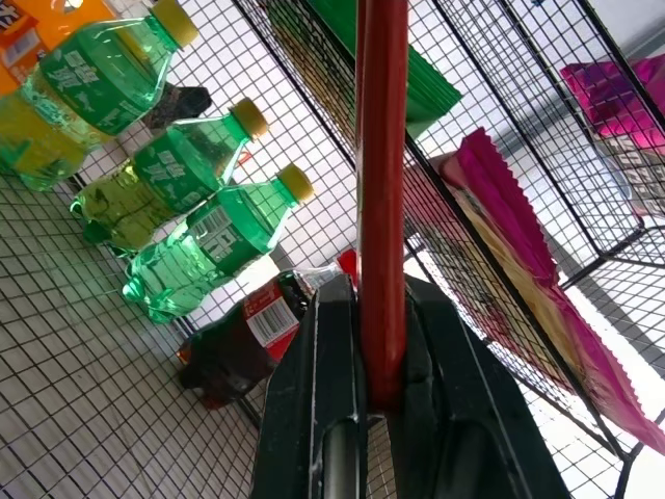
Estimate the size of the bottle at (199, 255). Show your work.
True size ≈ 15.8 cm
Edges: (139, 301), (304, 175)
Apparent size = sqrt((304 - 139)^2 + (301 - 175)^2) = 208 px
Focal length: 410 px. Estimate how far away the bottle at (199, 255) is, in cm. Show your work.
Depth = focal length * true size / apparent size = 410 * 15.8 / 208 = 31.1 cm
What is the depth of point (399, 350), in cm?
6.7
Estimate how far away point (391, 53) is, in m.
0.065
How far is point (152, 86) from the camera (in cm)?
26.9
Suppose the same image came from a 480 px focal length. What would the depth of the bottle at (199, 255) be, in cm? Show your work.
Depth = focal length * true size / apparent size = 480 * 15.8 / 208 = 36.5 cm
